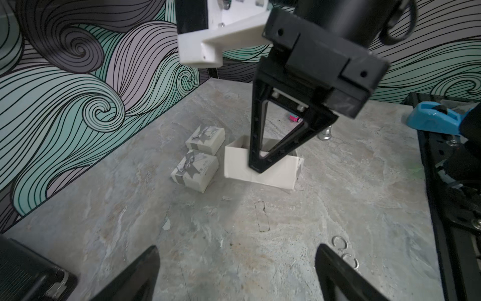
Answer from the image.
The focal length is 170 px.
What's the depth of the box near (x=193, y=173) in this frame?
0.352 meters.
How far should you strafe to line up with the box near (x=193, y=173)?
0.092 meters to the left.
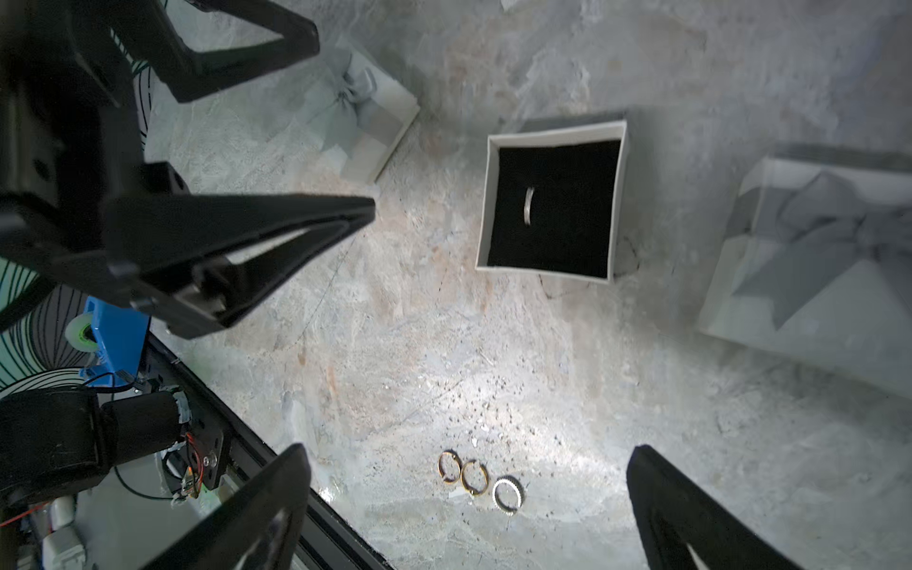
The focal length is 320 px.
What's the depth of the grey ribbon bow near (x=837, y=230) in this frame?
0.122 meters.
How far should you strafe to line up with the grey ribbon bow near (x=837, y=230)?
0.142 meters to the right.
